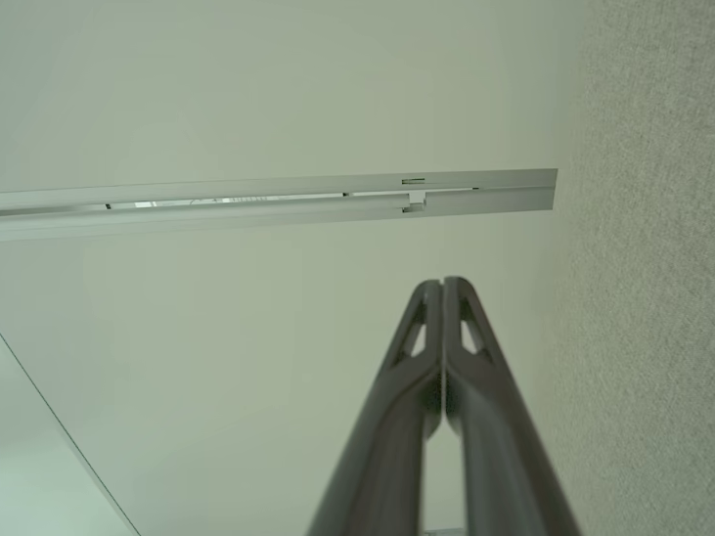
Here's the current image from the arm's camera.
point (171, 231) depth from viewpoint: 32 inches
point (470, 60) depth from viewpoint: 24 inches
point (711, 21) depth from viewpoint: 7 inches
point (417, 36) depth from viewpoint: 24 inches
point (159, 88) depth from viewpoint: 27 inches
